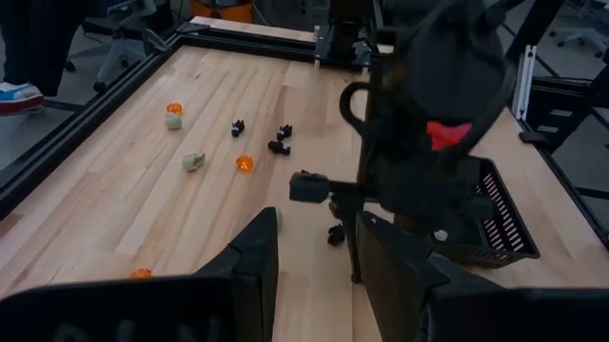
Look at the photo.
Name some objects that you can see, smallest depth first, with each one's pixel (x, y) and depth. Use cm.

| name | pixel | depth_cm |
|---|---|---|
| orange translucent gem | [139, 274] | 30.2 |
| orange translucent gem | [245, 162] | 42.7 |
| small black plastic part | [277, 147] | 45.4 |
| small black plastic part | [238, 126] | 47.8 |
| small black plastic part | [284, 132] | 48.1 |
| orange translucent gem | [175, 108] | 49.1 |

